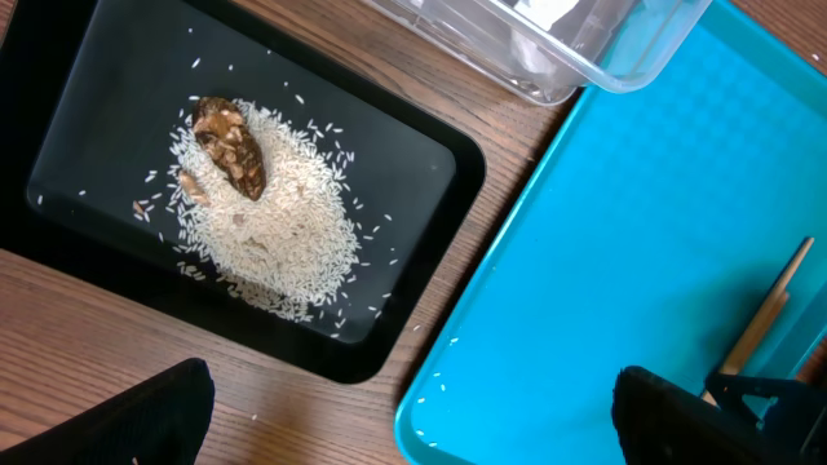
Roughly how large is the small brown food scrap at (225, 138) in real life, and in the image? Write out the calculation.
Physical span: about 7.0 cm
Edge pixels: (201, 98), (260, 195)
Span in pixels = sqrt((260 - 201)^2 + (195 - 98)^2) = 114 px
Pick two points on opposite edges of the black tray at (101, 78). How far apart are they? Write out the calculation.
Physical span: about 20.1 cm
Edge pixels: (162, 310), (275, 30)
Span in pixels = sqrt((275 - 162)^2 + (310 - 30)^2) = 302 px
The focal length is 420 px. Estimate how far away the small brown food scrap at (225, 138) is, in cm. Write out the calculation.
Distance from the camera = focal length * physical span / span in pixels = 420 * 7.0 / 114 = 25.8 cm
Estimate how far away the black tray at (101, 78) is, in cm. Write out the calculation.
Distance from the camera = focal length * physical span / span in pixels = 420 * 20.1 / 302 = 28.0 cm
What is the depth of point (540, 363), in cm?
34.6
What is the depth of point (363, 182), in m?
0.29
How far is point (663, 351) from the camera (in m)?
0.36
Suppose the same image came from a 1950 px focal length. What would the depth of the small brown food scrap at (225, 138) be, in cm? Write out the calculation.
Distance from the camera = focal length * physical span / span in pixels = 1950 * 7.0 / 114 = 119.7 cm
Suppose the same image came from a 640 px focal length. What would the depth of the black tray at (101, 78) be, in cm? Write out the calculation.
Distance from the camera = focal length * physical span / span in pixels = 640 * 20.1 / 302 = 42.6 cm
